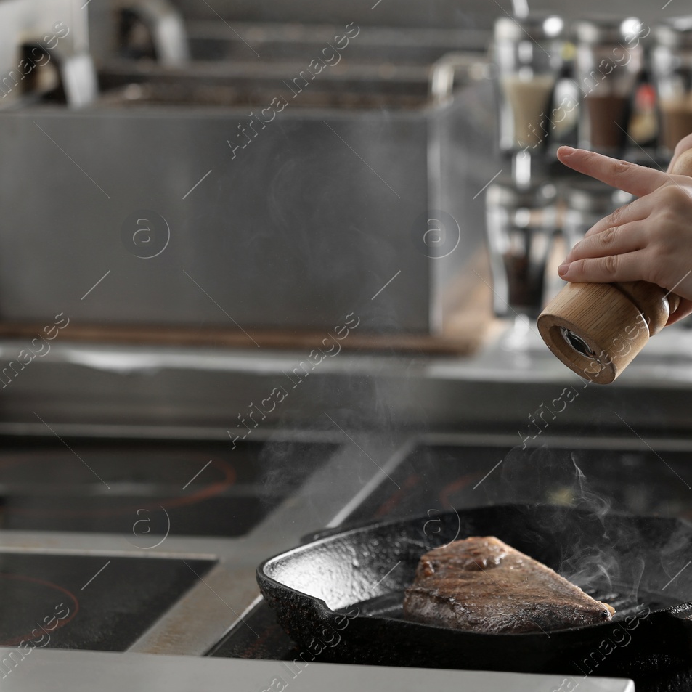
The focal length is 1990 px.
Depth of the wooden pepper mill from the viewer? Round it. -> about 1.2 meters
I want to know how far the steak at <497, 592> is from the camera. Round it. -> about 1.3 meters
